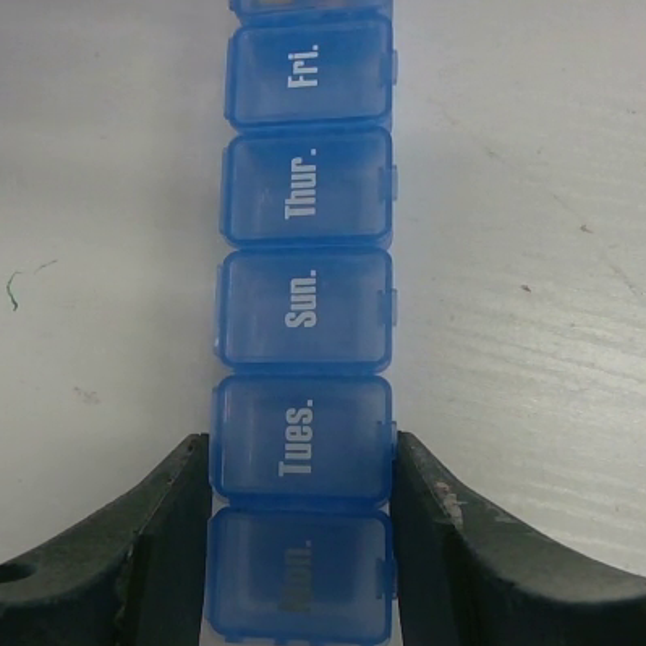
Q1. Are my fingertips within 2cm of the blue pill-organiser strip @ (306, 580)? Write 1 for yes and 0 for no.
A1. 0

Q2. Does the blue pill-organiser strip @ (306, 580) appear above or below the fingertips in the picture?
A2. below

